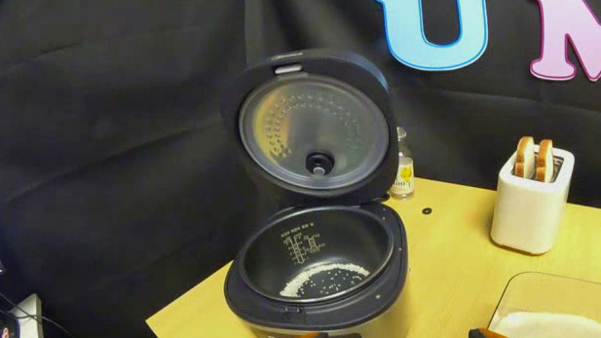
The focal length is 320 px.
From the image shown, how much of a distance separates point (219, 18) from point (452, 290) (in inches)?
46.10

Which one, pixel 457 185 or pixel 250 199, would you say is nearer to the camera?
pixel 457 185

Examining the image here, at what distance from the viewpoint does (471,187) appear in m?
0.722

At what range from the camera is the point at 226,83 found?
3.504 feet

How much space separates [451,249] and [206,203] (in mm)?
804

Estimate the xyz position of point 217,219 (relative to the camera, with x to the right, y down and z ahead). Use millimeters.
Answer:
(-302, 192, 1066)

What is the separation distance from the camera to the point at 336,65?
321 millimetres

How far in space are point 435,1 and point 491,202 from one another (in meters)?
0.629

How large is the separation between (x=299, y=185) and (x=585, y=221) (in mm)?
616

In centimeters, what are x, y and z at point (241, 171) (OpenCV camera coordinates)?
(-22.3, 1.0, 114.3)

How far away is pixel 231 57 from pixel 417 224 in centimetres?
91.1

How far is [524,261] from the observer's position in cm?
42.1

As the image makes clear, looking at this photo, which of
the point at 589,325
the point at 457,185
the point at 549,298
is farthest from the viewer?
the point at 457,185

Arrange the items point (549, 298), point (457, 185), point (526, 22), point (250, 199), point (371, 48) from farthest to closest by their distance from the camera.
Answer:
point (250, 199)
point (371, 48)
point (457, 185)
point (526, 22)
point (549, 298)

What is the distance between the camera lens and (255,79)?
0.357 meters

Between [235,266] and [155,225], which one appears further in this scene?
[155,225]

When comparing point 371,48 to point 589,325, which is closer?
point 589,325

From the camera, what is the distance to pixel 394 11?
75.9 centimetres

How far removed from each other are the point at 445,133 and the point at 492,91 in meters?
0.193

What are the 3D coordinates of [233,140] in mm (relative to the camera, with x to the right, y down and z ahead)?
(-97, -45, 435)

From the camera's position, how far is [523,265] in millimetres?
413

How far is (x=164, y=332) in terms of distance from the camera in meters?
0.435

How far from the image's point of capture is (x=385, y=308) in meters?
0.268
